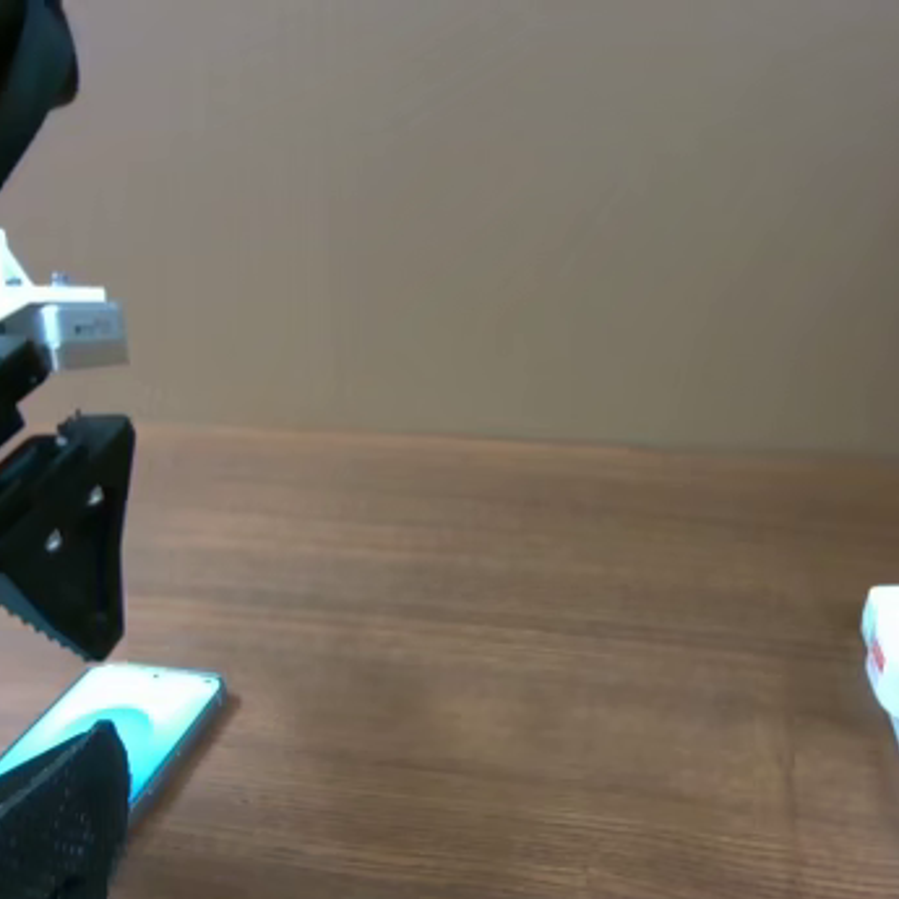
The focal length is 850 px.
| the phone at (160, 702) left-right offset relative to the gripper | Left 16.5 cm. |
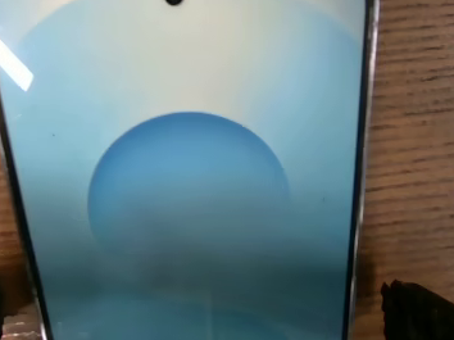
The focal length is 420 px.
| the phone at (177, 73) left-right offset relative to the gripper | Left 0.4 cm. |
